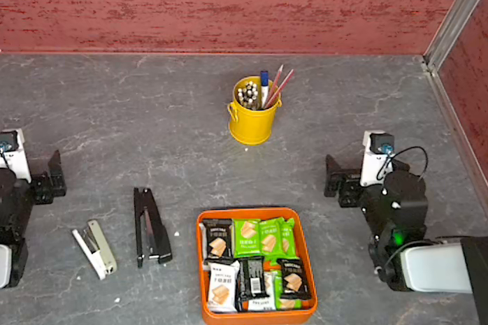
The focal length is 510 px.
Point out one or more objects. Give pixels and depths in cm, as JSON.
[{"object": "black stapler", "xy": [153, 240], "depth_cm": 91.1}]
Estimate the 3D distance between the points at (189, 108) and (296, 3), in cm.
34.3
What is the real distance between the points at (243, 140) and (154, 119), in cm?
19.8
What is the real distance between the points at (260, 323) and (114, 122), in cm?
50.0
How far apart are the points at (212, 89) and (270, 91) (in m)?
0.18
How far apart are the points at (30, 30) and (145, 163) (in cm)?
44.9
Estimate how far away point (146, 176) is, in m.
1.02
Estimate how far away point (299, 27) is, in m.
1.21
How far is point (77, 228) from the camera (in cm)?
92.9
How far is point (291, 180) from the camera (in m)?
1.02
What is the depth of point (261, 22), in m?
1.20
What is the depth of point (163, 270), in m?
0.90
